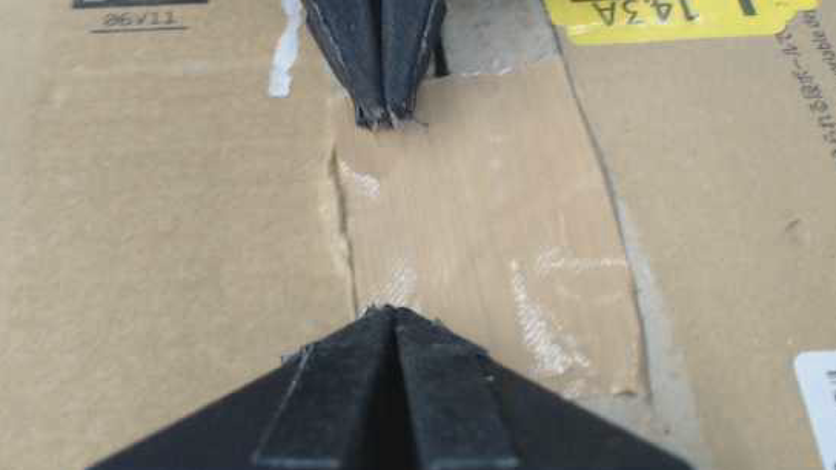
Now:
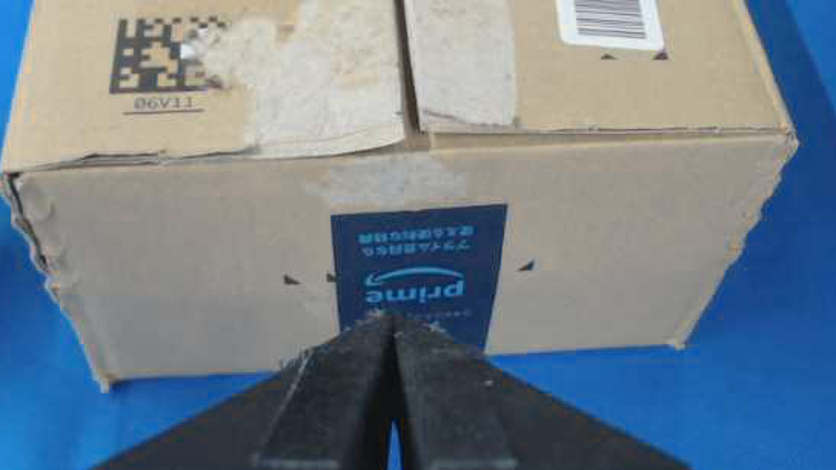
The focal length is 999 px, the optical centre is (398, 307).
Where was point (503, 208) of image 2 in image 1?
out of view
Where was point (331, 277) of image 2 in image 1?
out of view
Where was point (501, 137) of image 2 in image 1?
out of view
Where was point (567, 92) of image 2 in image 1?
out of view
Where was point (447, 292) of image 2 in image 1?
out of view
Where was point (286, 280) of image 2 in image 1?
out of view
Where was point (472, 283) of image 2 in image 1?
out of view
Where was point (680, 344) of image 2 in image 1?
out of view
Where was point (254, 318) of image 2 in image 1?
out of view
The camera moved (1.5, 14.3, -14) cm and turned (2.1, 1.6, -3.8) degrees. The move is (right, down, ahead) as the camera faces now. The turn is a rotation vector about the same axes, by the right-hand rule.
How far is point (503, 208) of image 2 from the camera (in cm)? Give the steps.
Match in image 1: out of view, so can't triangulate
Depth by eye ≈ 27.0 cm
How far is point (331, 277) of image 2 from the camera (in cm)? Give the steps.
Match in image 1: out of view, so can't triangulate
Depth by eye ≈ 28.8 cm
